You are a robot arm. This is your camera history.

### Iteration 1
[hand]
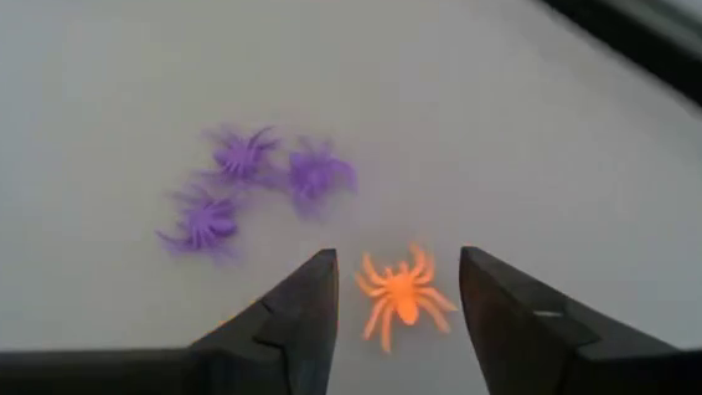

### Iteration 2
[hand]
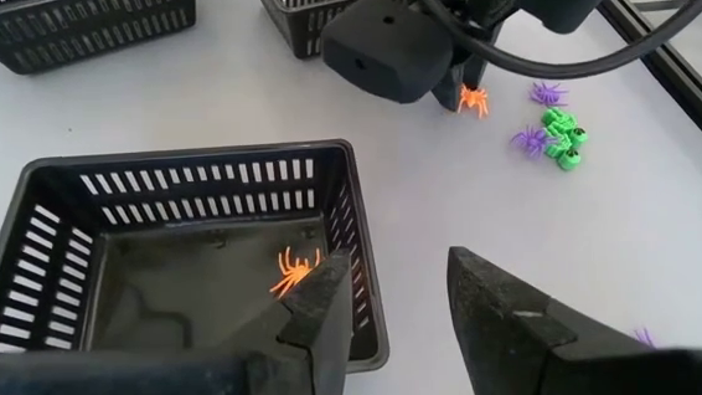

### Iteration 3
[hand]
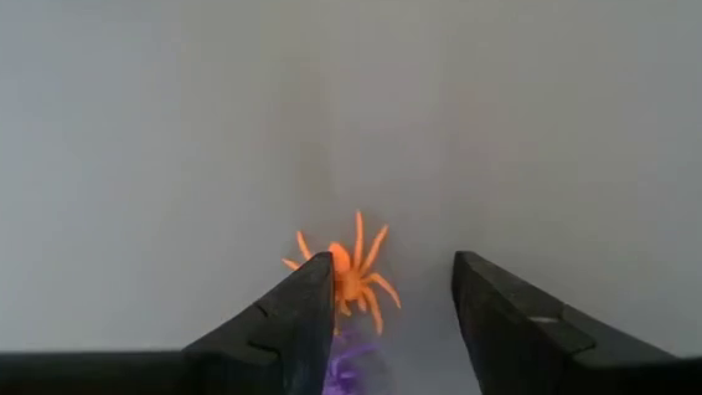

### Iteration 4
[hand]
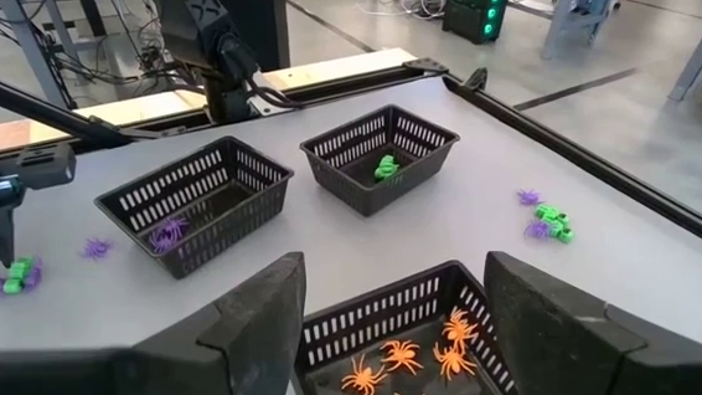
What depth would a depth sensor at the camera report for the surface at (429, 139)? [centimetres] 50 centimetres.
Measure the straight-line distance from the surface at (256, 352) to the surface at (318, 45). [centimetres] 347 centimetres.
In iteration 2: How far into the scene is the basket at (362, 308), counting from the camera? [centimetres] 17 centimetres.
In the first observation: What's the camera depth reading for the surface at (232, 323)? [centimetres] 7 centimetres.
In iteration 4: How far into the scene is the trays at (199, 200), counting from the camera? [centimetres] 46 centimetres.
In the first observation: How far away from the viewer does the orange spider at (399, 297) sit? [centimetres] 13 centimetres.
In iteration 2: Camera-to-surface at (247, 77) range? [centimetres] 30 centimetres.
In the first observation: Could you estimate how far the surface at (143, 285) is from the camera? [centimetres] 13 centimetres.
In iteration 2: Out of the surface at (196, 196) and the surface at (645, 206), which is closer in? The surface at (196, 196).
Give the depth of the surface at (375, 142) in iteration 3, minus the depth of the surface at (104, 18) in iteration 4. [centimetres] -283 centimetres.
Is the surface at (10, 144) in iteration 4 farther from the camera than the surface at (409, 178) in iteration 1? Yes.
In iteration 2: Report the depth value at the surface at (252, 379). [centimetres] 4 centimetres.
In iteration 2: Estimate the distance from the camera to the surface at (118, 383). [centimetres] 3 centimetres.
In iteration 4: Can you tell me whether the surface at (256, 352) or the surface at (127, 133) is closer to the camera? The surface at (256, 352).
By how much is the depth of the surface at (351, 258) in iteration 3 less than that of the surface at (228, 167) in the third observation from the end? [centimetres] 9 centimetres.
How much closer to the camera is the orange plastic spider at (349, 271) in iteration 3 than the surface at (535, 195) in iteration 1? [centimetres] 3 centimetres.
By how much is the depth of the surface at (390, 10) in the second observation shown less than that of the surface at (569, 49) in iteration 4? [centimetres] 313 centimetres.
